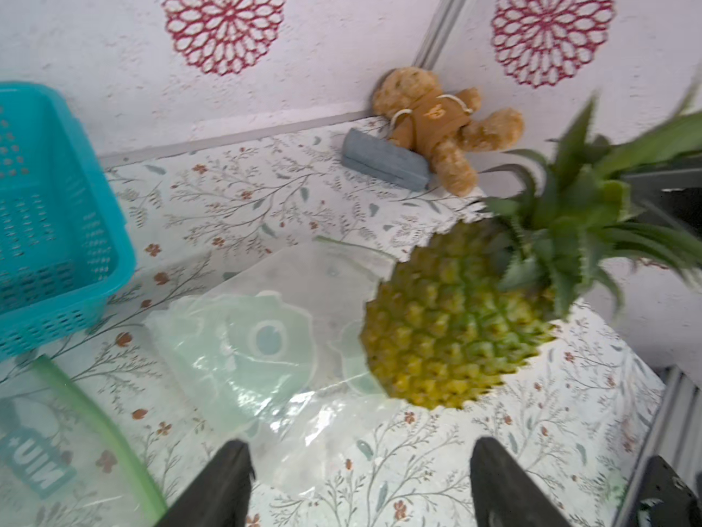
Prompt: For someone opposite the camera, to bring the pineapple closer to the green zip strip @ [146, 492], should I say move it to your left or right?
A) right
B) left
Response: A)

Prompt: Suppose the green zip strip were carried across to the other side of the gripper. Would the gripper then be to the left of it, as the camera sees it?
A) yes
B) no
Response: A)

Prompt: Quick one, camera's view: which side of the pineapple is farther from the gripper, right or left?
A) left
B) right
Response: B)

